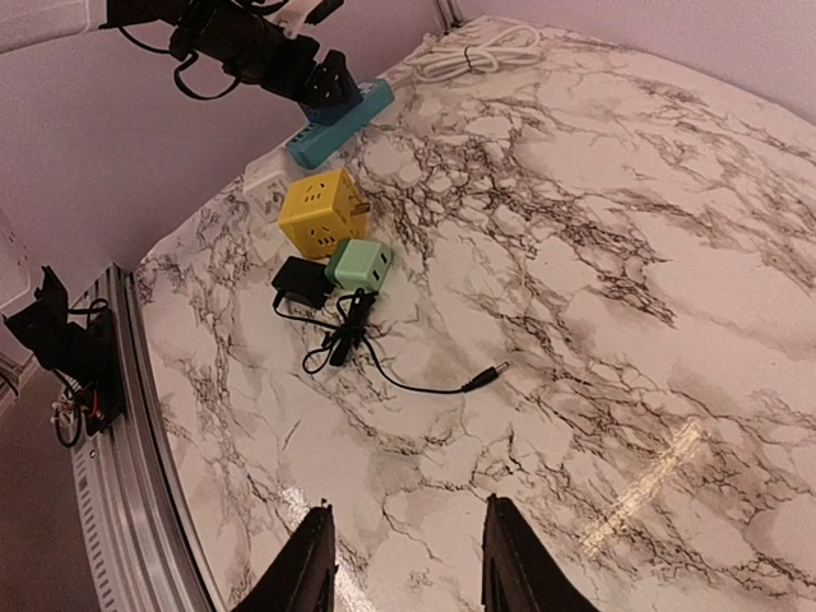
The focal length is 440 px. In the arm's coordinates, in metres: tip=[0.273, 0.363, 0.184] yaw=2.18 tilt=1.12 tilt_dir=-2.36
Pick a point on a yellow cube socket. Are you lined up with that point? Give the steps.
Yellow cube socket: pixel (324, 209)
Going straight down, the gripper lands at: (502, 555)
Offset right in the image ≈ -0.106 m
Offset up in the image ≈ 0.271 m
Image right, in the arm's axes = (cos(yaw), sin(yaw)) = (cos(2.18), sin(2.18)) = (-0.572, 0.820)
Image up, in the arm's axes = (-sin(yaw), cos(yaw)) = (-0.820, -0.572)
Move = offset right · image right + offset up · image up = -0.106 · (-0.572, 0.820) + 0.271 · (-0.820, -0.572) = (-0.162, -0.242) m
Target = tip + move = (0.273, 0.363) + (-0.162, -0.242) = (0.111, 0.121) m
Length of the move = √((-0.162)² + (-0.242)²) = 0.291 m
Lined up (within 0.02 m)? 0.291 ≥ 0.02, so no
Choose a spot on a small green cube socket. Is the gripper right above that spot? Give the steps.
Small green cube socket: pixel (361, 262)
Going straight down, the gripper lands at: (502, 555)
Offset right in the image ≈ -0.084 m
Offset up in the image ≈ 0.229 m
Image right, in the arm's axes = (cos(yaw), sin(yaw)) = (cos(2.18), sin(2.18)) = (-0.572, 0.820)
Image up, in the arm's axes = (-sin(yaw), cos(yaw)) = (-0.820, -0.572)
Move = offset right · image right + offset up · image up = -0.084 · (-0.572, 0.820) + 0.229 · (-0.820, -0.572) = (-0.140, -0.200) m
Target = tip + move = (0.273, 0.363) + (-0.140, -0.200) = (0.133, 0.163) m
Length of the move = √((-0.140)² + (-0.200)²) = 0.244 m
Lined up (within 0.02 m)? 0.244 ≥ 0.02, so no
